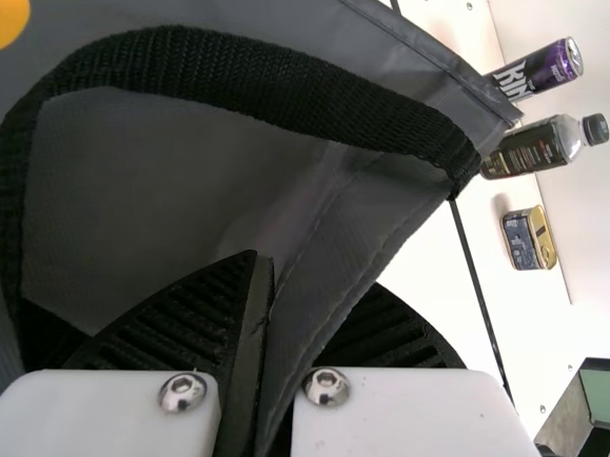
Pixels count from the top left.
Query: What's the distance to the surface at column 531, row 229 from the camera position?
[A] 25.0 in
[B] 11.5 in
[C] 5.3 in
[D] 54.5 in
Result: A
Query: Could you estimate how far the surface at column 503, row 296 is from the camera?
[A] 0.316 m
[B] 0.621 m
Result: B
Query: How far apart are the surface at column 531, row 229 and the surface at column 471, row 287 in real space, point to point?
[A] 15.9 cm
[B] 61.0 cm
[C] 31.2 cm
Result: A
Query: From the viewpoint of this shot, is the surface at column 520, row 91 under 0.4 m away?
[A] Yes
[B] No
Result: B
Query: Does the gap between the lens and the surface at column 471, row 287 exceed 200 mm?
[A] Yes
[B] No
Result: A
